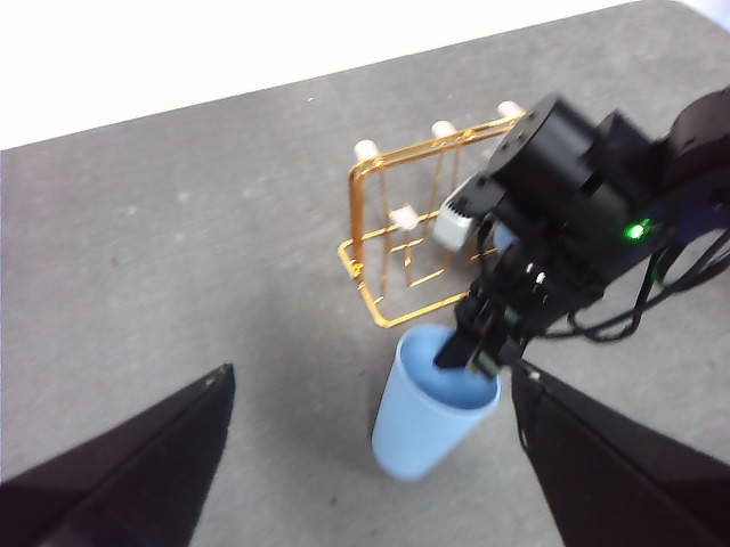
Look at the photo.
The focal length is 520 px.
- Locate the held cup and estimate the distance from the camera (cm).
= (428, 416), 36.7 centimetres
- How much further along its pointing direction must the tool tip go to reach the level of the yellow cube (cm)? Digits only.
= No yellow cube in view
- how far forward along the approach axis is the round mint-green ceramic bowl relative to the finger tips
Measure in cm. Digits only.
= Not in this picture
